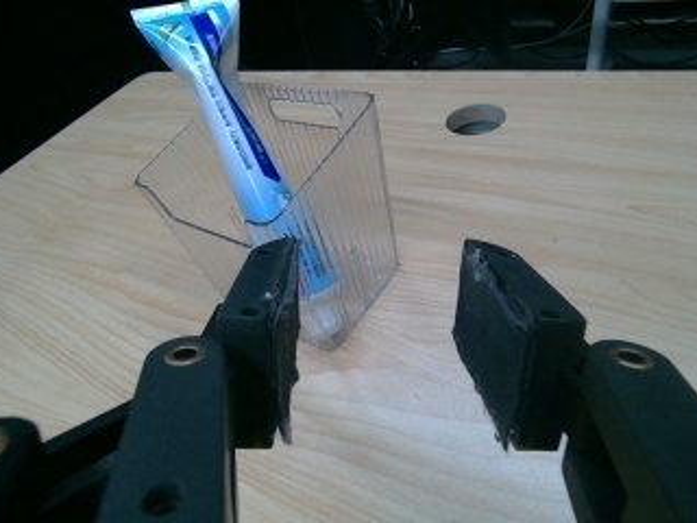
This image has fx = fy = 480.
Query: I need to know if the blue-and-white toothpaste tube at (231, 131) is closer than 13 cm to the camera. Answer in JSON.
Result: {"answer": false}
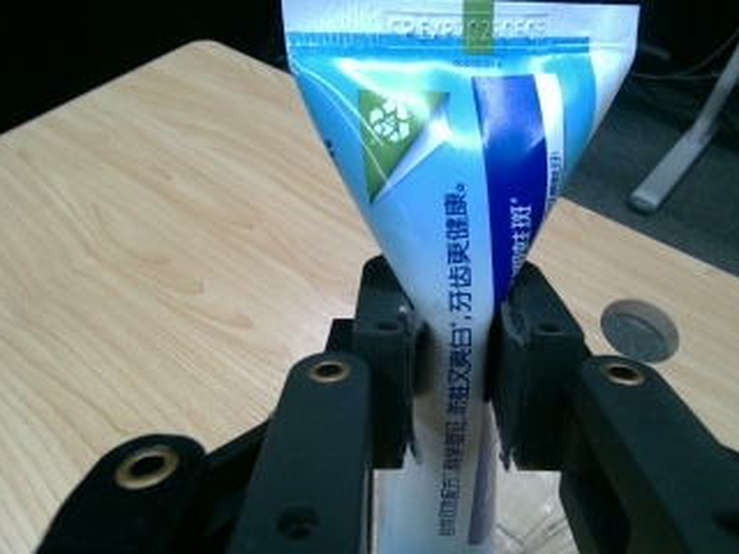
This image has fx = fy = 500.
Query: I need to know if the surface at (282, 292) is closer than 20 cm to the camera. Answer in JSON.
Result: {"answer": false}
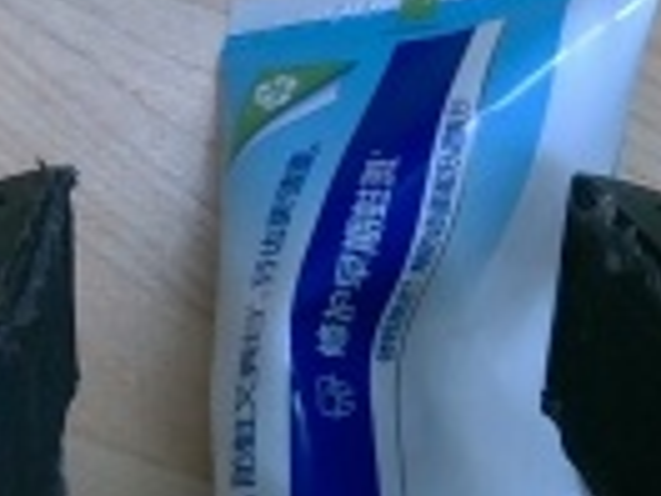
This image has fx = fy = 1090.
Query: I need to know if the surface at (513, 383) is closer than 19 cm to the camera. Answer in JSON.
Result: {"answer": true}
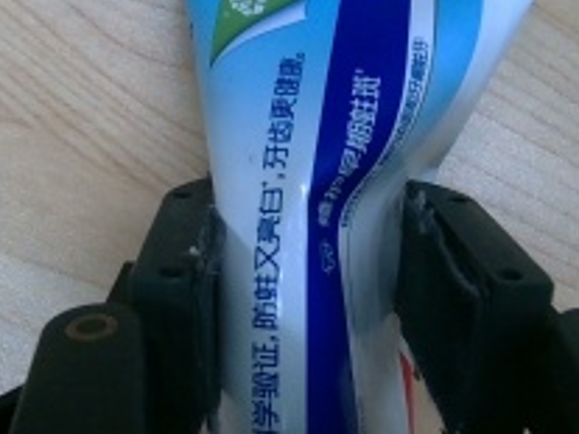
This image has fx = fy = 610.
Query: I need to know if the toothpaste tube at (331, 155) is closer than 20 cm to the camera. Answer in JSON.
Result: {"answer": true}
